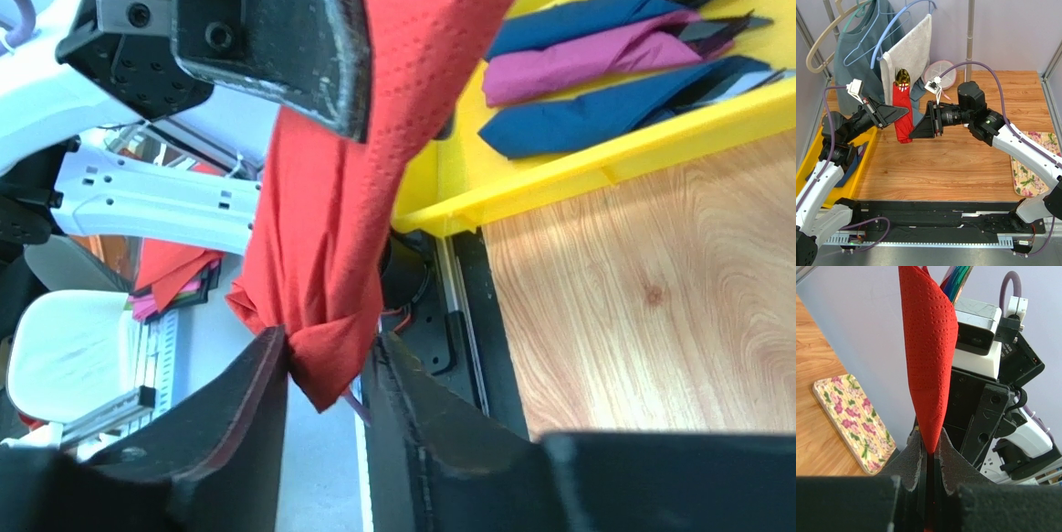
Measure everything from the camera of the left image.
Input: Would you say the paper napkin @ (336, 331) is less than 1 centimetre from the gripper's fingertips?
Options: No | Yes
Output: No
